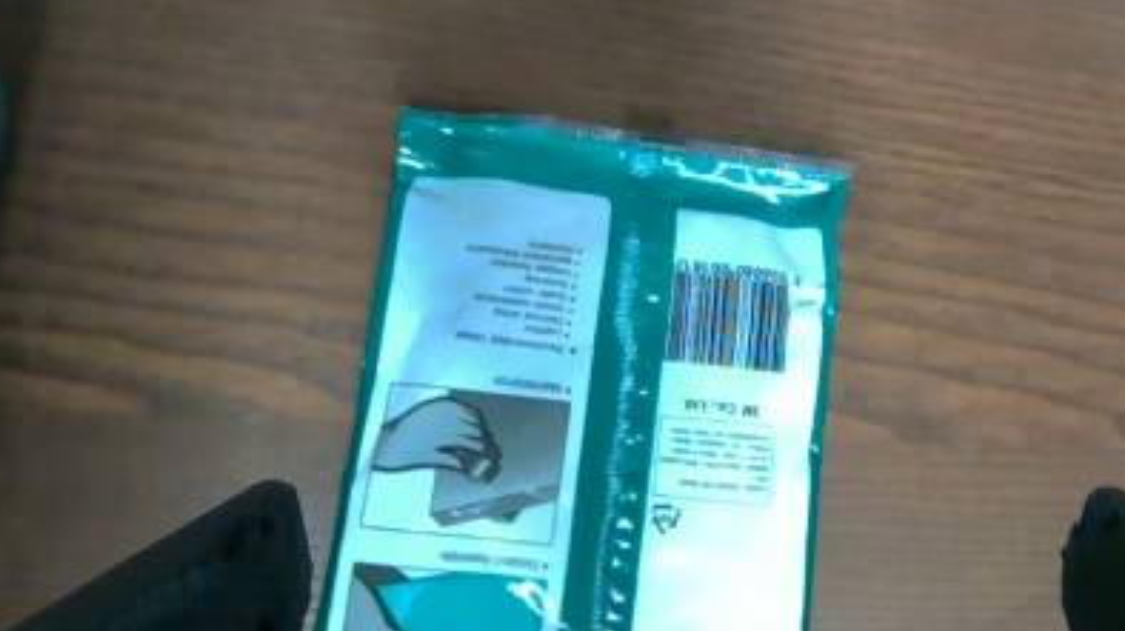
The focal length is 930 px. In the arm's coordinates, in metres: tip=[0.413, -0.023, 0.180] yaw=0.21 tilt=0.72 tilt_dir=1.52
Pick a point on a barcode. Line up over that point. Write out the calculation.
Barcode: pixel (726, 332)
Going straight down, the gripper lands at: (554, 472)
Error right in the picture ≈ 0.048 m
Error up in the picture ≈ 0.040 m
Picture right, in the arm's axes = (cos(yaw), sin(yaw)) = (cos(0.21), sin(0.21)) = (0.978, 0.208)
Picture up, in the arm's axes = (-sin(yaw), cos(yaw)) = (-0.208, 0.978)
Move = error right × picture right + error up × picture up = 0.048 × (0.978, 0.208) + 0.040 × (-0.208, 0.978) = (0.039, 0.049) m
New position = tip + move = (0.413, -0.023) + (0.039, 0.049) = (0.452, 0.026) m
Distance to move = √(0.039² + 0.049²) = 0.063 m
Already lined up (within 0.02 m)? 0.063 ≥ 0.02, so no
